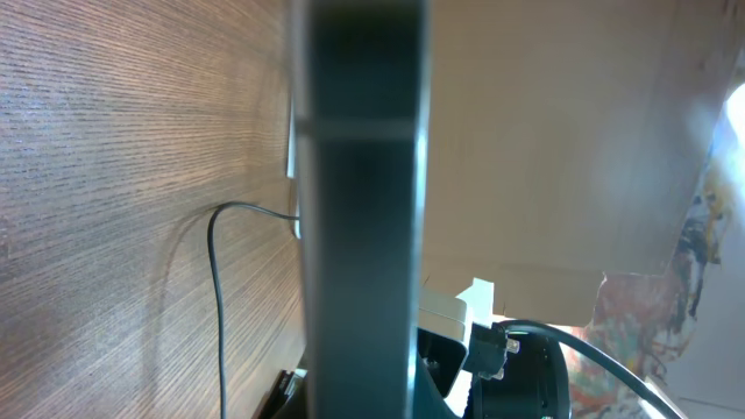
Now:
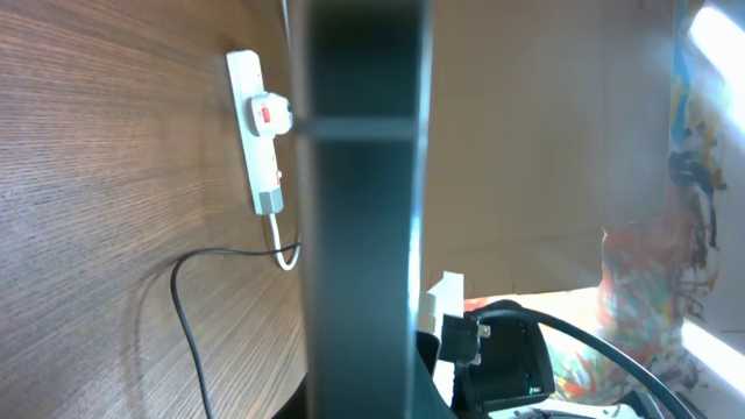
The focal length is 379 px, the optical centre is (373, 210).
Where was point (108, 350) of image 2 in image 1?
[143, 276]
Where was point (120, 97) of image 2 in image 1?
[206, 24]
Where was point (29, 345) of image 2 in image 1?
[82, 251]
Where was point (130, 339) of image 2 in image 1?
[163, 269]
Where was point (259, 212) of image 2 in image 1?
[289, 175]
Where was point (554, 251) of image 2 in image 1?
[552, 284]
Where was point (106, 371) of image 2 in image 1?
[137, 296]
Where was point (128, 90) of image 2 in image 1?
[214, 19]
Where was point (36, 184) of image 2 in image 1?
[120, 90]
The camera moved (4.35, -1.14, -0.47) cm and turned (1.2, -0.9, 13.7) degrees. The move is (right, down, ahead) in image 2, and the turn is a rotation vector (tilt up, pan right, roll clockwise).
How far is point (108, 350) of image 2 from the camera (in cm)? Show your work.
Same point in image 1: (143, 276)
Lens distortion: small
Corrected for the turn = (143, 276) rotated by (-1.2, 0.9, -13.7) degrees = (173, 335)
Shift in x = 173 - 108 = 65 px
Pixels from centre = 173 - 373 = -200 px
Depth = (focal length × move right - pixels from centre × move ahead) / shift = (379 × 4.35 - (-200) × (-0.47)) / 65 = (1648.65 - 94) / 65 = 1554.65 / 65 = 23.9 cm
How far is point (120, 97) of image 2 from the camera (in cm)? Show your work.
Same point in image 1: (206, 24)
Lens distortion: small
Corrected for the turn = (206, 24) rotated by (-1.2, 0.9, -13.7) degrees = (177, 78)
Shift in x = 177 - 120 = 57 px
Pixels from centre = 177 - 373 = -196 px
Depth = (focal length × move right - pixels from centre × move ahead) / shift = (379 × 4.35 - (-196) × (-0.47)) / 57 = (1648.65 - 92.12) / 57 = 1556.53 / 57 = 27.3 cm
